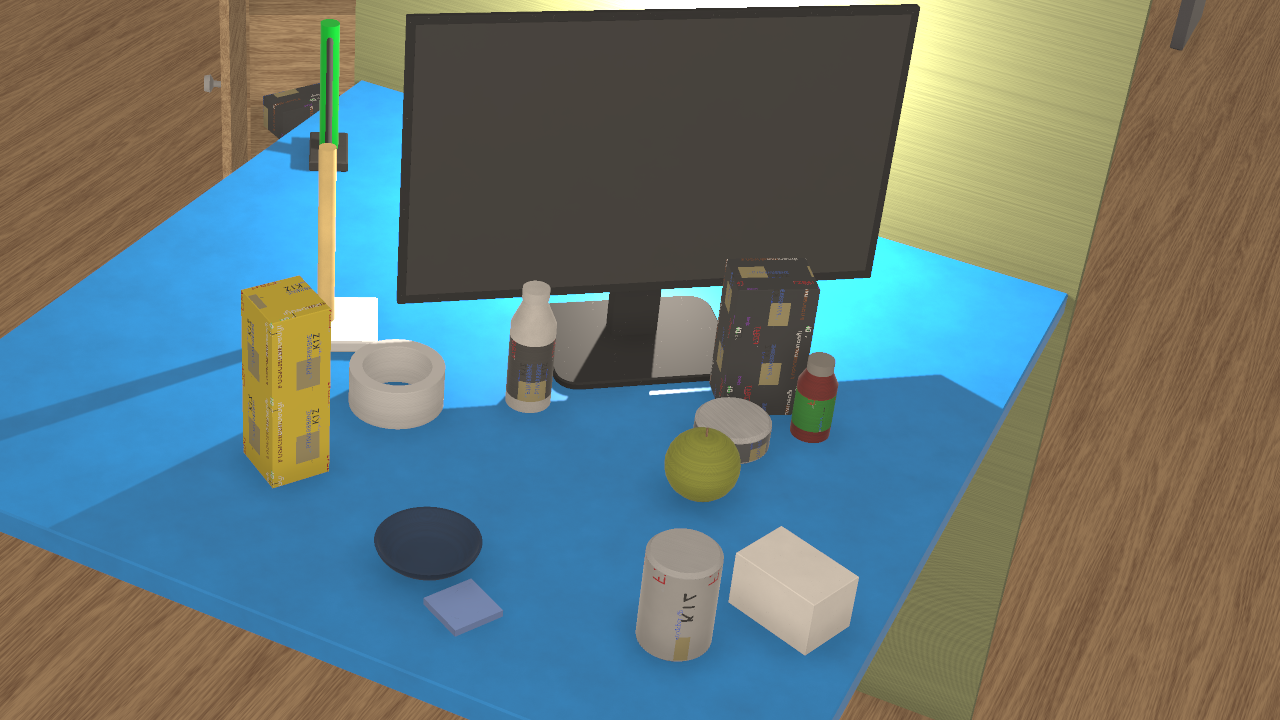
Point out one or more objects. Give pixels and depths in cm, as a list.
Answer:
- bottle (815, 399): 225.6 cm
- box (764, 331): 225.8 cm

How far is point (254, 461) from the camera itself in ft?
7.073

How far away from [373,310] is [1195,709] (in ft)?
4.836

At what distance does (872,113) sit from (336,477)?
72.0 cm

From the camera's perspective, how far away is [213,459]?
216.3cm

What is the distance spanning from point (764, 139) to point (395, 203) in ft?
1.860

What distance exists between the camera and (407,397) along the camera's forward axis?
7.271ft

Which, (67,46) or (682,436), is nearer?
(682,436)

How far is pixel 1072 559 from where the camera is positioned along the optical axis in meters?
3.391

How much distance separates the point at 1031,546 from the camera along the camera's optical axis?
134.21 inches

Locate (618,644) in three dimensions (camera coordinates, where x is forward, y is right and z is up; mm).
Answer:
(1983, -21, -273)

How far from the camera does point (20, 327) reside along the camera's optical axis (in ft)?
7.644

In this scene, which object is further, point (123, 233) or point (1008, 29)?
point (123, 233)

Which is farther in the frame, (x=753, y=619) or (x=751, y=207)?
(x=751, y=207)

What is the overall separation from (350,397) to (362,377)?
0.038 metres

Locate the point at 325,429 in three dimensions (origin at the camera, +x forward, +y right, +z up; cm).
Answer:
(213.0, -32.5, -7.2)

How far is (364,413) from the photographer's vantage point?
88.09 inches

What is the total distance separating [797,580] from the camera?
198.7 centimetres
